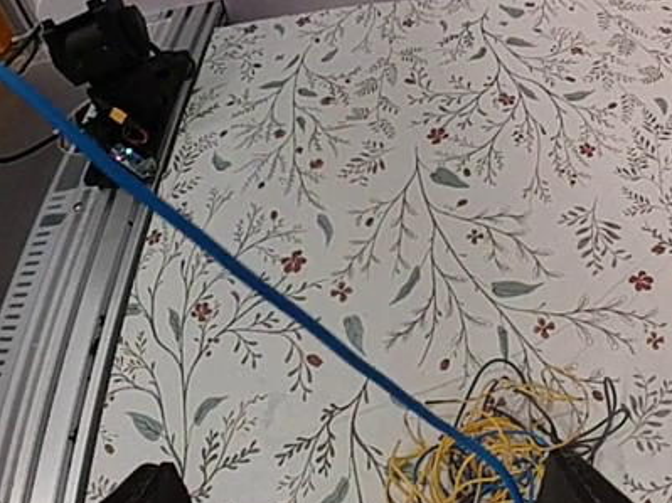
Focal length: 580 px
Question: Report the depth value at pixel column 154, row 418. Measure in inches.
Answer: It's about 14.5 inches away.

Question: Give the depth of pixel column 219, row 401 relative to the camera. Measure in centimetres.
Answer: I'd estimate 36.8 centimetres.

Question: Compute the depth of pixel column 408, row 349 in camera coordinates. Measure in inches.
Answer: It's 14.4 inches away.

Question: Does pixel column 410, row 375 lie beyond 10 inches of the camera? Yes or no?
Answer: yes

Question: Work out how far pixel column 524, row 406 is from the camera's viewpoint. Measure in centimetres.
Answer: 32.8 centimetres, roughly.

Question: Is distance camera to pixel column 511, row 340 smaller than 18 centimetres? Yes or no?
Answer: no

